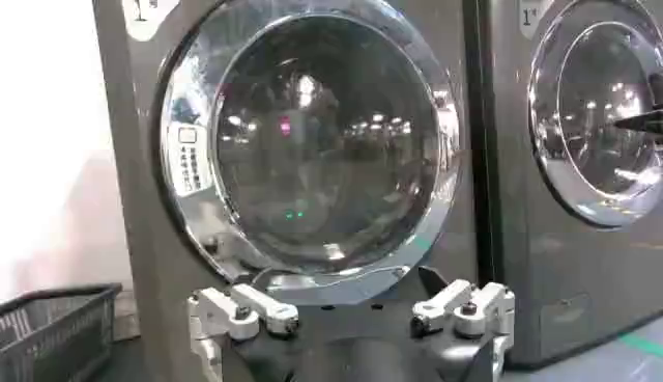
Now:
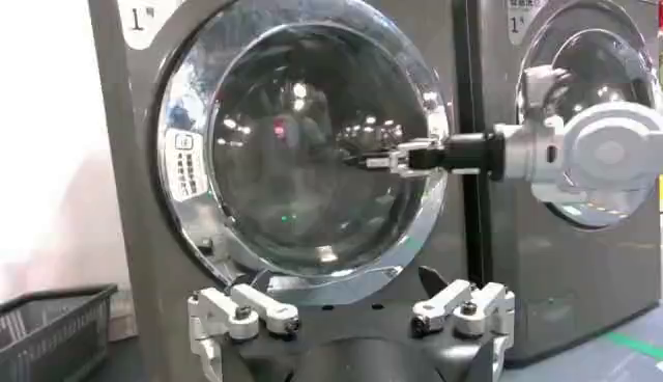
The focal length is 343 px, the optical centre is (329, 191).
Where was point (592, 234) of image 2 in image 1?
[607, 234]
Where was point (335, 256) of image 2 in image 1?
[341, 255]
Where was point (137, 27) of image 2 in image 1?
[140, 18]
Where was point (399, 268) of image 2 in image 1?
[406, 268]
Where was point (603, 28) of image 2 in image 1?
[618, 21]
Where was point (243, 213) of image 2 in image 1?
[248, 210]
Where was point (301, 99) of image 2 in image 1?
[308, 94]
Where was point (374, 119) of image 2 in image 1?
[381, 117]
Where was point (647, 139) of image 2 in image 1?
out of view
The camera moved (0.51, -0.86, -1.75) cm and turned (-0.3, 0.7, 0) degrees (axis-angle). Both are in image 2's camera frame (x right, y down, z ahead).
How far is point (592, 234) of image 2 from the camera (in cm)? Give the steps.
Same point in image 1: (607, 234)
Lens distortion: small
Corrected for the turn = (607, 234) rotated by (0.3, -0.7, 0) degrees = (600, 232)
Parallax in x = 600 − 592 = 8 px, too small to triangulate
Estimated depth ≈ 91.7 cm
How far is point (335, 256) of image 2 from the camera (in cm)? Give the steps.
Same point in image 1: (341, 255)
Lens distortion: small
Corrected for the turn = (341, 255) rotated by (0.3, -0.7, 0) degrees = (337, 253)
Parallax in y = 253 − 256 = -3 px, too small to triangulate
Estimated depth ≈ 62.9 cm
